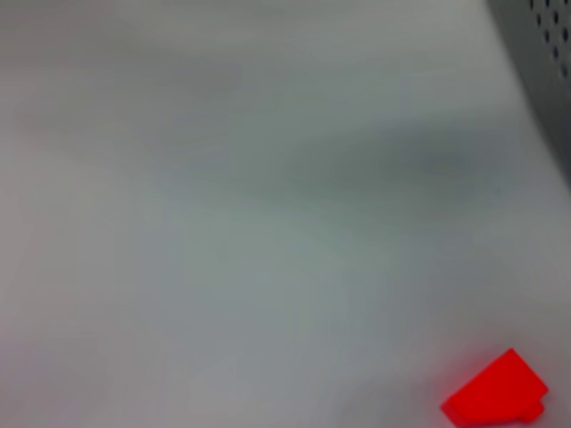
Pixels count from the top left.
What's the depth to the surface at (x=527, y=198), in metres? Approximately 0.252 metres
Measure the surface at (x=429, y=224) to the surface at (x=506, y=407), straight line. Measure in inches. Approximately 3.3 inches
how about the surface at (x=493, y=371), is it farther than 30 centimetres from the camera No
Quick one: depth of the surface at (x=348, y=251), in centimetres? Approximately 24.2 centimetres
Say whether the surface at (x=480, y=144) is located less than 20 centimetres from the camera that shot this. No
